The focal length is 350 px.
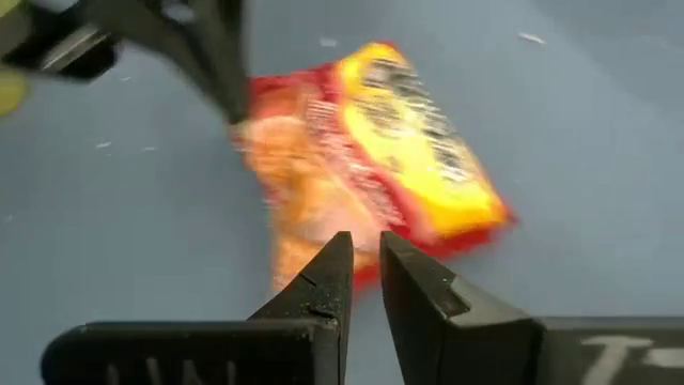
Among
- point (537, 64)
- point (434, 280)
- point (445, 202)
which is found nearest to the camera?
point (434, 280)

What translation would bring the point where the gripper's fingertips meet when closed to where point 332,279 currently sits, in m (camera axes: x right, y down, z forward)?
(-0.012, 0.000, -0.037)

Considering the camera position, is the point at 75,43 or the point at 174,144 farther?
the point at 174,144

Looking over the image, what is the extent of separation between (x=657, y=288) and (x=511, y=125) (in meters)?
0.104

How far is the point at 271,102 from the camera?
0.191 metres

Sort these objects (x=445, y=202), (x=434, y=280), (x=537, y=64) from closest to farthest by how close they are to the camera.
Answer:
(x=434, y=280) → (x=445, y=202) → (x=537, y=64)

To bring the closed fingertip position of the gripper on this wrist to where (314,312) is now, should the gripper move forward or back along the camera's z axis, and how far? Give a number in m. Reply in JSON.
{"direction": "back", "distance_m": 0.049}

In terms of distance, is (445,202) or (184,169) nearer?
(445,202)

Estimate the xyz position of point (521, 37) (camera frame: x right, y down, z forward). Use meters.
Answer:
(0.116, -0.097, 0.220)

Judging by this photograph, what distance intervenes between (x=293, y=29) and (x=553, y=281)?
0.232 m

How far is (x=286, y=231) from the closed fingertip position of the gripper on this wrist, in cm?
6.9

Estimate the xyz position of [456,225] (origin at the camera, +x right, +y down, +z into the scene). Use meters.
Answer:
(0.052, 0.016, 0.155)

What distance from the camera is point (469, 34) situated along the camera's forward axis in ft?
0.757

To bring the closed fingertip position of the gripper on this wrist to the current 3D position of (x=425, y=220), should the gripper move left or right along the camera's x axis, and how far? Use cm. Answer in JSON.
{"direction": "right", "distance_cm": 2.8}

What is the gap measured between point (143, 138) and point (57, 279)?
11.1cm

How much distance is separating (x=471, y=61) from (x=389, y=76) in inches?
2.76

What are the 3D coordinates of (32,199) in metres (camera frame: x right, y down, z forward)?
(-0.232, 0.007, 0.260)

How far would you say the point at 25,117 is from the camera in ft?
0.958

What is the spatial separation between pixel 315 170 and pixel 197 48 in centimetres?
8.5

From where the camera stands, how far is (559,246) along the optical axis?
17.4cm

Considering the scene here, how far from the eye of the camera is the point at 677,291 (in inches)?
6.15

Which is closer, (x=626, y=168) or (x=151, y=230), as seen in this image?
(x=626, y=168)

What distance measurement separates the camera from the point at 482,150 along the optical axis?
20.1 centimetres

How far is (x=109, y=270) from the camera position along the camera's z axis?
0.749ft

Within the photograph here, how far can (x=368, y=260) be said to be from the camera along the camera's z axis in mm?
155

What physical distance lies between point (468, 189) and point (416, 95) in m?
0.058

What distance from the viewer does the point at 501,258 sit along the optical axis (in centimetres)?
17.8
